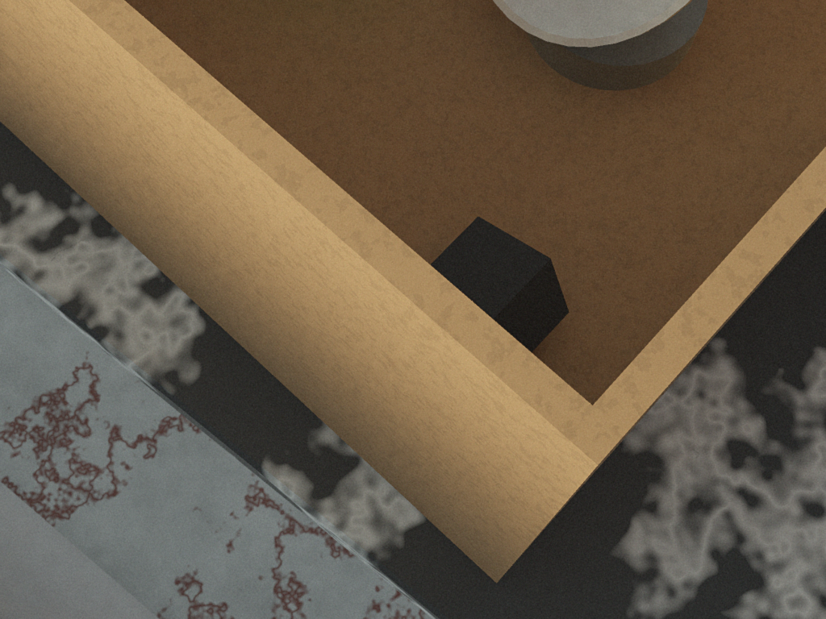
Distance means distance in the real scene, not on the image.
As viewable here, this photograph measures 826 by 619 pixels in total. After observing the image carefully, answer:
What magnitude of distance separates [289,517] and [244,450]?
69.3 cm

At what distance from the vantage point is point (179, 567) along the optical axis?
42.06 inches

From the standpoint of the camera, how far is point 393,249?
0.198m

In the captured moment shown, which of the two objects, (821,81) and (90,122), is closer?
(90,122)

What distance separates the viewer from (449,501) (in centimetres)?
33.4

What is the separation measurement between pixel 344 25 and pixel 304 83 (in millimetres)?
31

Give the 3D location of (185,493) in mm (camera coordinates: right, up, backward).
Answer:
(-219, -177, -1090)

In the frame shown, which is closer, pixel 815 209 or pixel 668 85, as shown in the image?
pixel 815 209

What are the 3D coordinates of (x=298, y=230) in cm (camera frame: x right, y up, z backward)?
(-2.2, 1.5, -21.8)

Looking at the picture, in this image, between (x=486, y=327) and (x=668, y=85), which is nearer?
(x=486, y=327)

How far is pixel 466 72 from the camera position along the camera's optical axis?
455mm

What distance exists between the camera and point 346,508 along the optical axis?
403 mm

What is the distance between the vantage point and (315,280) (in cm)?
24.0

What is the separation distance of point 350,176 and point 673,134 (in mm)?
128

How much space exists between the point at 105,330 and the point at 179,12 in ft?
0.447

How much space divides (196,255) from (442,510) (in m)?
0.110

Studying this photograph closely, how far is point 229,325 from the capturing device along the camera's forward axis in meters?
0.402

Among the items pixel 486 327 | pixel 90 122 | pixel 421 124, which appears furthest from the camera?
pixel 421 124

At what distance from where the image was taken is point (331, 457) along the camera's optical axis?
0.409 metres

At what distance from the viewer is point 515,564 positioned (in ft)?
1.304

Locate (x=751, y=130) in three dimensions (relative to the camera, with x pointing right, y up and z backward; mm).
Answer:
(133, 70, -448)

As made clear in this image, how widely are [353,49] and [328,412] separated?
0.159 metres

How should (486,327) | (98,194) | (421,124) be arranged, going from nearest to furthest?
(486,327) < (98,194) < (421,124)
